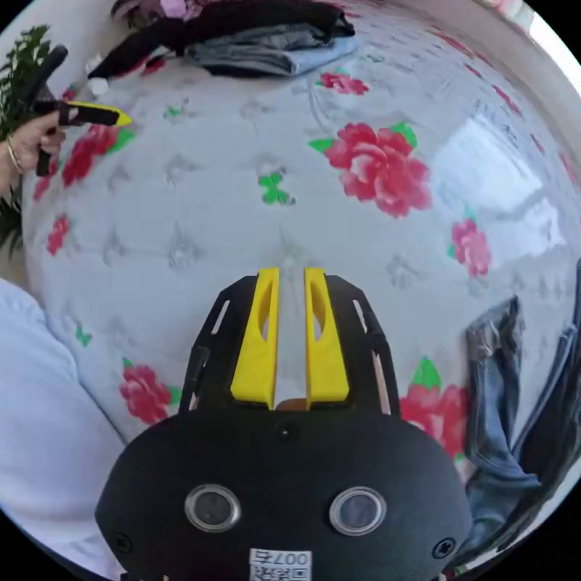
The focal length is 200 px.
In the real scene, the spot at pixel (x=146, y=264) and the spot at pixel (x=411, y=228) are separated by three hundred five millimetres, point to point.
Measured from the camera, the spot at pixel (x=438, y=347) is one hundred ninety-two millimetres away.
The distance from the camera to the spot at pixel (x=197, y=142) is two hundred eleven millimetres.
